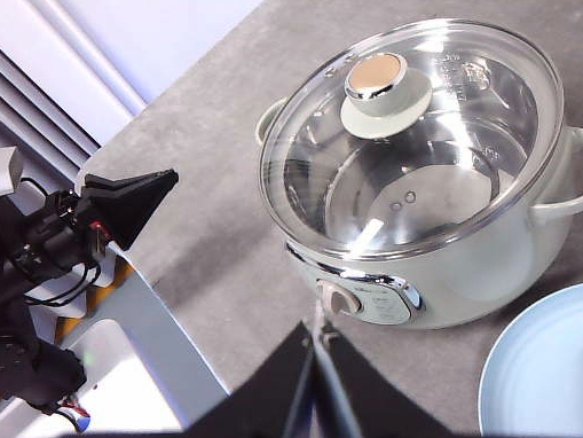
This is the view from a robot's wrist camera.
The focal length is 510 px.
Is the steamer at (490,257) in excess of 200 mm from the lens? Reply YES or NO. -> YES
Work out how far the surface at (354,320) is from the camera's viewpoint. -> 475 mm
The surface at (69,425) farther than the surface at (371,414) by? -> 540 mm
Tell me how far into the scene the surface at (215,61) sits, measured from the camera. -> 842 mm
